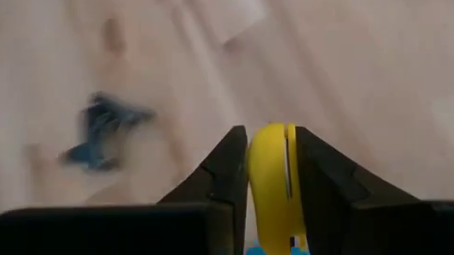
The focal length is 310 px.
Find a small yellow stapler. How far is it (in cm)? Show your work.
Pixel: (268, 173)
Edge pixels: (253, 191), (299, 187)
Span in the image = √((299 − 253)² + (191 − 187)²) = 46 px
Real span ≈ 1.3 cm
Distance = focal length × real span / span in the image = 310 × 1.3 / 46 = 8.8 cm
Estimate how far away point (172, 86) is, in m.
0.200
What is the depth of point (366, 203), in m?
0.057
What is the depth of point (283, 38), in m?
0.178
